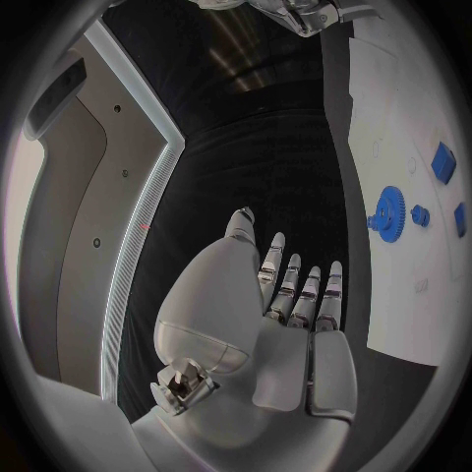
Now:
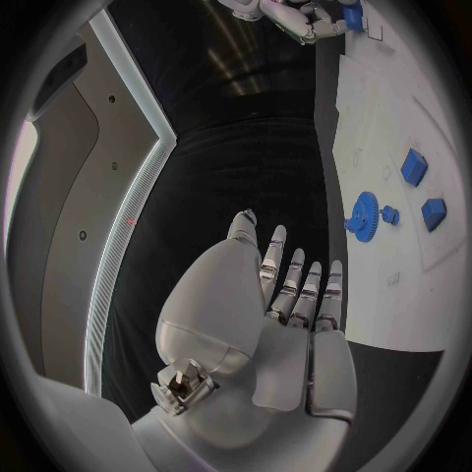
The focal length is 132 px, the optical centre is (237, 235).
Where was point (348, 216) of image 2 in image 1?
[371, 213]
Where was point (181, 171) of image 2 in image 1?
[191, 173]
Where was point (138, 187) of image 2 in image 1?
[149, 192]
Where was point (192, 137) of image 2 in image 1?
[200, 138]
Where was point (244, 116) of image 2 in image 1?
[251, 112]
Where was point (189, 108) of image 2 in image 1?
[195, 110]
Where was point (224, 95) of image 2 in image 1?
[230, 93]
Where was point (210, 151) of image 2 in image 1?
[220, 151]
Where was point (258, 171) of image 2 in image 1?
[269, 167]
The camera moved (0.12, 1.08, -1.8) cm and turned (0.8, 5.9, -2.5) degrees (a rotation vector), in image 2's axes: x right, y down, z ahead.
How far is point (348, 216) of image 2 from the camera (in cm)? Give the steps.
Same point in image 1: (371, 213)
Lens distortion: too large to triangulate
Estimated depth ≈ 19.9 cm
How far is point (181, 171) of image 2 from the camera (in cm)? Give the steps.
Same point in image 1: (191, 173)
Lens distortion: too large to triangulate
Estimated depth ≈ 117.0 cm
